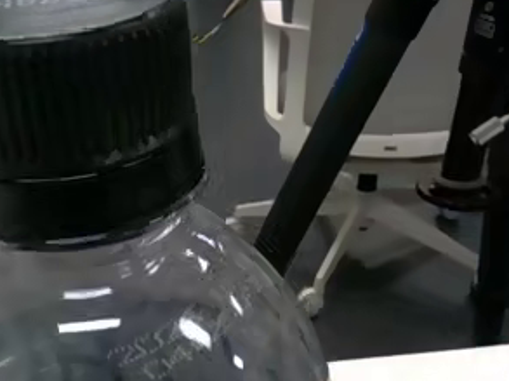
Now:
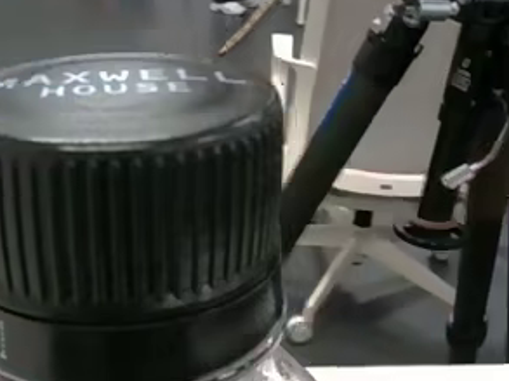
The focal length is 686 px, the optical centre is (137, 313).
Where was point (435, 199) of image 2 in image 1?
[460, 156]
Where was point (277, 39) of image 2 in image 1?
[266, 4]
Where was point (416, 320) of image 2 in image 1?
[428, 282]
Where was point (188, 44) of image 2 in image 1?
hidden
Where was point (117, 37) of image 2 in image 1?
hidden
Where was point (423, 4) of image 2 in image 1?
out of view
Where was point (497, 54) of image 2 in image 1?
out of view
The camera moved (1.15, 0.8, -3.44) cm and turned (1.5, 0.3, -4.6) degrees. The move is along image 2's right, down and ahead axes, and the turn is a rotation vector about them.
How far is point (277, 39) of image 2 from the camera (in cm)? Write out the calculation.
Match in image 1: (266, 4)
Lens distortion: small
Without the rotation = (266, 4) rotated by (-1.5, -0.3, 4.6) degrees = (284, 37)
Shift in x = 284 − 277 = 7 px, too small to triangulate
Depth ≈ 163.1 cm
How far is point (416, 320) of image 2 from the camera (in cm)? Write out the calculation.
Match in image 1: (428, 282)
Lens distortion: small
Without the rotation = (428, 282) rotated by (-1.5, -0.3, 4.6) degrees = (424, 323)
Shift in x = 424 − 416 = 8 px, too small to triangulate
Depth ≈ 180.7 cm
